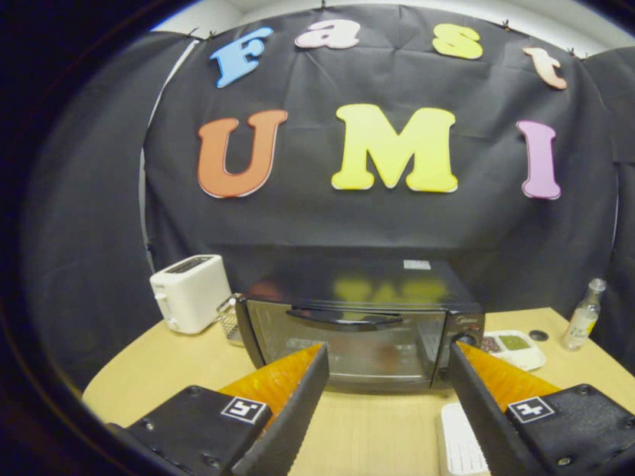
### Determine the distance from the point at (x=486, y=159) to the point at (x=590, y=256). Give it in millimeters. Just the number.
574

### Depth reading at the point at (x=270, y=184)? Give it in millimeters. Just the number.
710

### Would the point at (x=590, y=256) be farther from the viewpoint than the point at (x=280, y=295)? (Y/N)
Y

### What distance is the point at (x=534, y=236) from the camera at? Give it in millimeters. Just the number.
525

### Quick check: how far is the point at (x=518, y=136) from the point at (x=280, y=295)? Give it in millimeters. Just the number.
793

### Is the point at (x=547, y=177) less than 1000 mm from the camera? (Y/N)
Y

